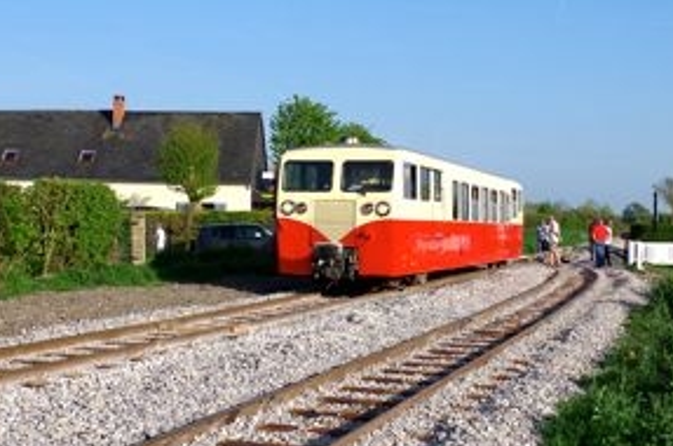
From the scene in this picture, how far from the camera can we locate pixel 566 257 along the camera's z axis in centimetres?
4784

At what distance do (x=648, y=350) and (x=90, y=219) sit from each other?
16.7 meters

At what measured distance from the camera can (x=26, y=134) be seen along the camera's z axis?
71057mm

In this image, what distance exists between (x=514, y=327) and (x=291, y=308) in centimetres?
416

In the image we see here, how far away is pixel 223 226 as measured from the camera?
1310 inches

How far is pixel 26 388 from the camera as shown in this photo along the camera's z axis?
1009cm

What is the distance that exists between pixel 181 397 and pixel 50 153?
204 ft

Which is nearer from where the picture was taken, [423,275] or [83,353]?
[83,353]

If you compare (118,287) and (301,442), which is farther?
(118,287)

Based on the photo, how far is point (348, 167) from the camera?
70.9 feet

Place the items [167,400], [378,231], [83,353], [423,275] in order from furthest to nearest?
[423,275] > [378,231] > [83,353] > [167,400]

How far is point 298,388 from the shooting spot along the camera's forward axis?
990 cm

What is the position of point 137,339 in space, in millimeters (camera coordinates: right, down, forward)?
(-2469, 1439, 13756)

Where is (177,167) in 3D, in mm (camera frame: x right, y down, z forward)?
(-8797, -3055, 60977)

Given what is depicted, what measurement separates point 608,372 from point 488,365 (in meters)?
1.39

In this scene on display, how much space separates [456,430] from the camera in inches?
336

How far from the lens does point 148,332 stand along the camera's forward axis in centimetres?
1461

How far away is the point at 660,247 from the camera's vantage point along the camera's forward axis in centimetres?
3881

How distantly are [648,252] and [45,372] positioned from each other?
3168 centimetres

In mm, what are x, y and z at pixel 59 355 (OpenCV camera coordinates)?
(-3047, 1459, 12249)

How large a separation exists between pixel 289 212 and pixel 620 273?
15676mm

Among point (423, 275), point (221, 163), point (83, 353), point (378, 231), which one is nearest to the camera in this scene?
point (83, 353)

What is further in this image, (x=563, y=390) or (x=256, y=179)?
(x=256, y=179)
